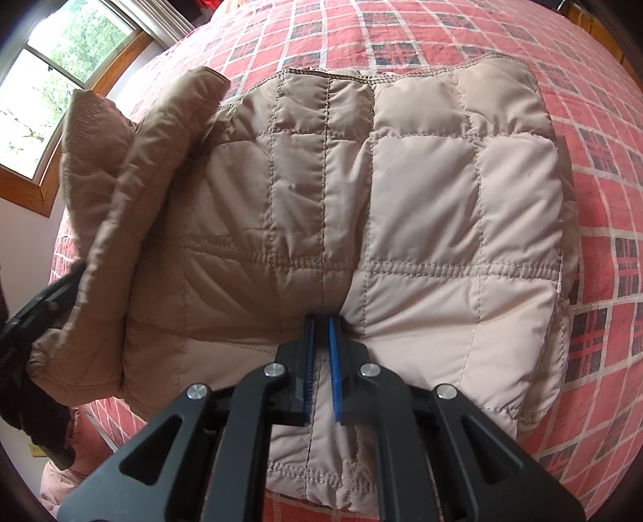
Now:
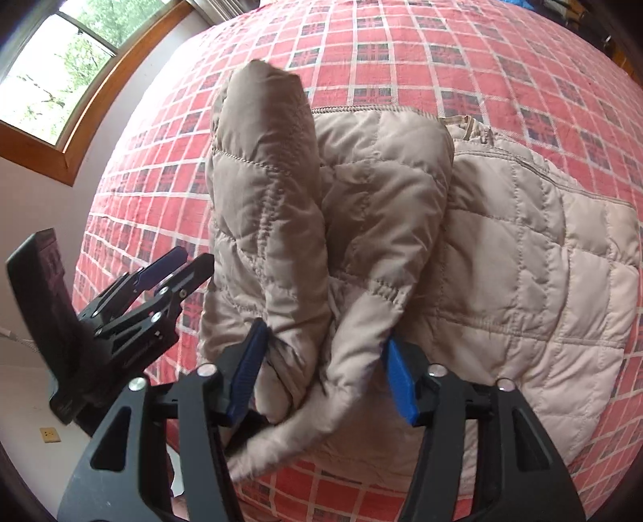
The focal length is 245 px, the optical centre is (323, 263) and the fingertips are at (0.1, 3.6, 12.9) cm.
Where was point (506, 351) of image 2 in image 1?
[273, 285]
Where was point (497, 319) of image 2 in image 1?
[246, 245]
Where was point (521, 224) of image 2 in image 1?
[274, 130]
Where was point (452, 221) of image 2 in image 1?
[210, 157]
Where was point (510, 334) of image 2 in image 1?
[268, 263]
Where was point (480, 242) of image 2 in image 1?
[229, 166]
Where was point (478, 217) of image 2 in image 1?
[234, 144]
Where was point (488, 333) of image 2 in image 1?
[240, 262]
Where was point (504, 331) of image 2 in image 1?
[259, 259]
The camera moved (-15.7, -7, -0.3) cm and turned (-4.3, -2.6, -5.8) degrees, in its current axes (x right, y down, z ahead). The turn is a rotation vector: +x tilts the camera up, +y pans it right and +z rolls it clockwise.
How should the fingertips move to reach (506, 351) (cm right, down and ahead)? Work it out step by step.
In image 1: (273, 285)
Lens distortion: too large to triangulate
Depth ≈ 13.3 cm
Right of the camera ≈ 13.4 cm
Down from the camera ≈ 6.4 cm
From the fingertips = (right, down, depth) − fingertips = (13.4, 6.4, 13.3) − (0.1, 3.6, 12.9) = (13.3, 2.8, 0.4) cm
Would closing now pinch that exact spot? no
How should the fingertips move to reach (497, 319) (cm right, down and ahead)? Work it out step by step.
In image 1: (246, 245)
Lens distortion: too large to triangulate
Depth ≈ 14.0 cm
Right of the camera ≈ 12.5 cm
Down from the camera ≈ 4.1 cm
From the fingertips = (right, down, depth) − fingertips = (12.5, 4.1, 14.0) − (0.1, 3.6, 12.9) = (12.4, 0.5, 1.1) cm
Would closing now pinch that exact spot? no
